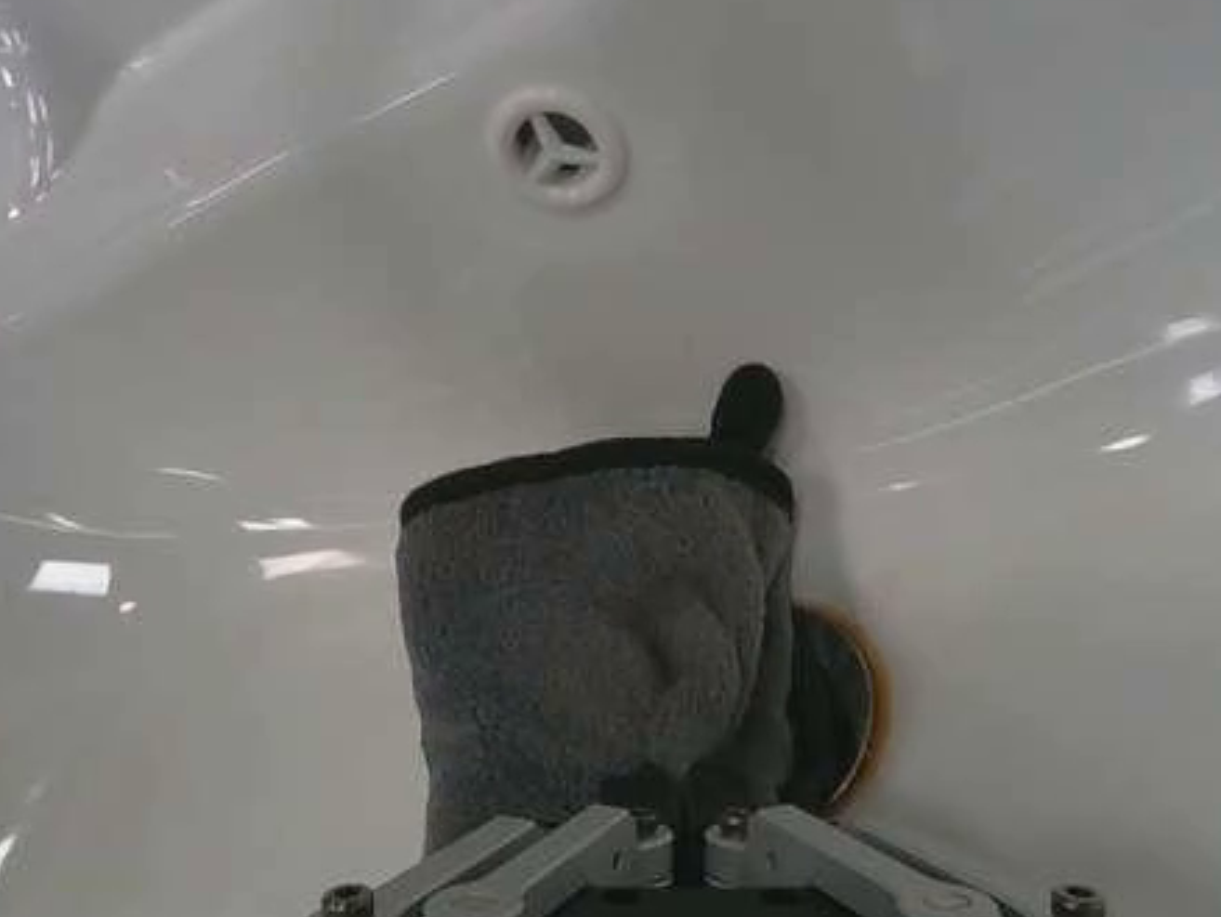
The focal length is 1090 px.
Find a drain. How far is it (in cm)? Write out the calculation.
Pixel: (561, 146)
Endpoints: (520, 93), (600, 200)
Apparent size = √((600 − 520)² + (200 − 93)²) = 134 px
Real size ≈ 2.7 cm
Distance = focal length × real size / apparent size = 1090 × 2.7 / 134 = 22.0 cm
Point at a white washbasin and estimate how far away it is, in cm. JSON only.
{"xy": [1099, 185], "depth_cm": 20.4}
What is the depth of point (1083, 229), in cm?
21.1
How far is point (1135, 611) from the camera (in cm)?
21.5
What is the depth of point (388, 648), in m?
0.306
